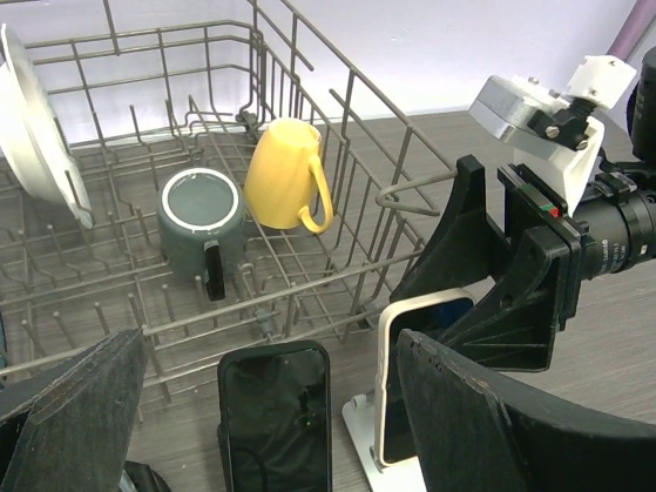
1. Along the viewing direction, how far away is the phone at (274, 386)?
A: 43.0 cm
B: 29.7 cm
B
2. From the jaws, how far left or right is the stand at (399, 487)?
A: left 10.7 cm
B: right 10.7 cm
B
3. How far is the grey mug at (201, 204) from the end of the gripper fingers?
A: 6.3 cm
B: 64.1 cm
C: 13.7 cm
D: 29.6 cm
D
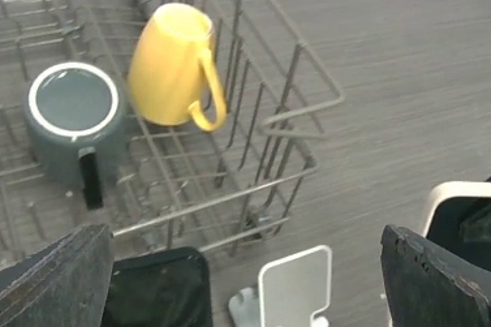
4. Along the viewing direction, how far away is the yellow mug at (171, 71)?
A: 30.8 cm
B: 48.3 cm
B
5. From the jaws, how far left or right is the yellow mug at (171, 71)?
A: left 7.6 cm
B: right 7.6 cm
A
6. How far is the grey mug at (76, 106) from the end of the gripper fingers?
A: 67.9 cm
B: 143.4 cm
C: 32.2 cm
C
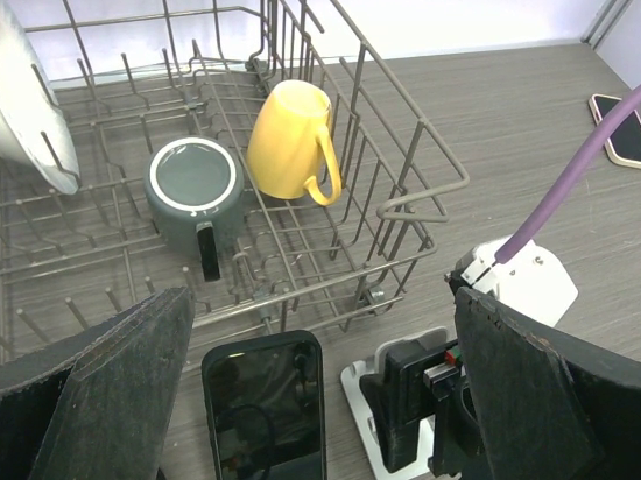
7. Along the viewing direction, how far away is the black phone at (263, 382)?
A: 46.8 cm
B: 28.2 cm
C: 77.8 cm
D: 129.3 cm
B
8. From the jaws, how far left or right is the black phone at (263, 382)?
A: left 3.9 cm
B: right 3.9 cm
A
9. How far is the yellow mug at (289, 143) from the end of the gripper fingers?
A: 20.2 cm
B: 31.2 cm
B
